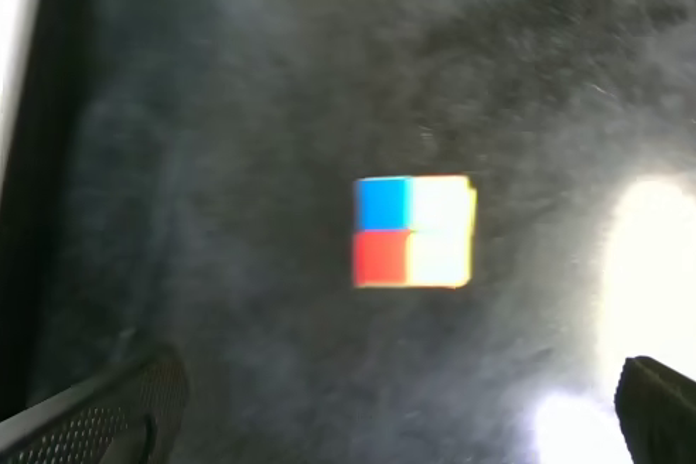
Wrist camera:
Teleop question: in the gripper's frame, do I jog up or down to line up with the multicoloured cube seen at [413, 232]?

down

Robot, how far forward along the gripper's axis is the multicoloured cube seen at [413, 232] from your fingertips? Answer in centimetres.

11.6 cm

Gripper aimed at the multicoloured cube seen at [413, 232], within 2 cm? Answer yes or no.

no

